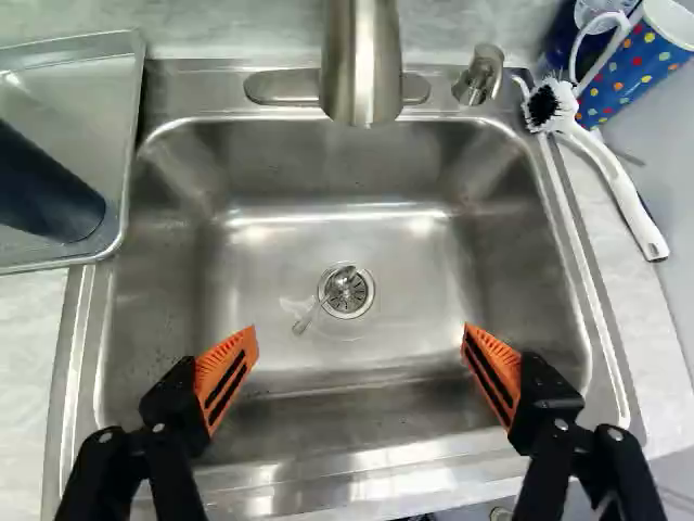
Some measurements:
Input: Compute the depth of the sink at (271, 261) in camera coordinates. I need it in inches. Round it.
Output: Looks like 20 in.
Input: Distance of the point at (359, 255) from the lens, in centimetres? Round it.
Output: 54 cm or so.
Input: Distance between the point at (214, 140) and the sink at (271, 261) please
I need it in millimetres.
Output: ~223 mm
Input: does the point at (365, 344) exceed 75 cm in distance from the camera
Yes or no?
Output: no
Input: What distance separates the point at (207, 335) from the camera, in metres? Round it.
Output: 0.44 m, roughly.
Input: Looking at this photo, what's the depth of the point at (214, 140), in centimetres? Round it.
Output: About 37 cm from the camera.
